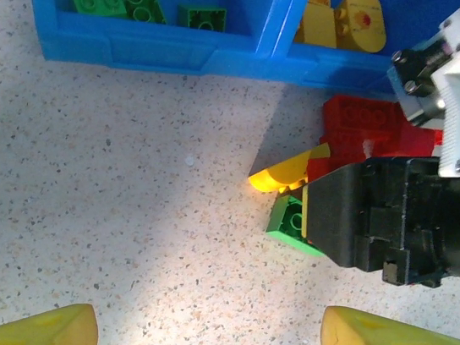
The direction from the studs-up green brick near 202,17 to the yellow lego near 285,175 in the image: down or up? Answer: down
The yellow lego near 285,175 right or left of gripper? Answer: right
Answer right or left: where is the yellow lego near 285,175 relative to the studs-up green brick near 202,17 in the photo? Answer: right
